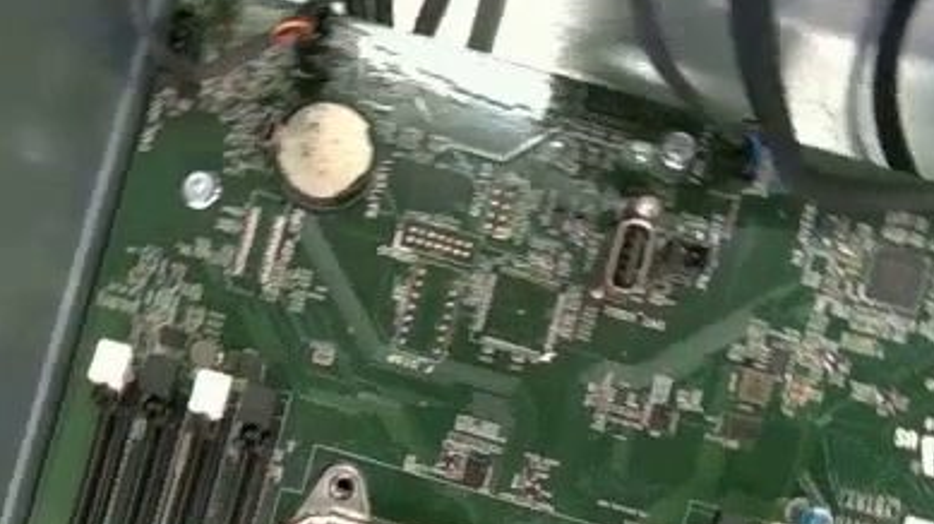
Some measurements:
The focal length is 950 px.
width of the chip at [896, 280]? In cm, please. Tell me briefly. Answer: The estimated width of the chip at [896, 280] is 1.2 cm.
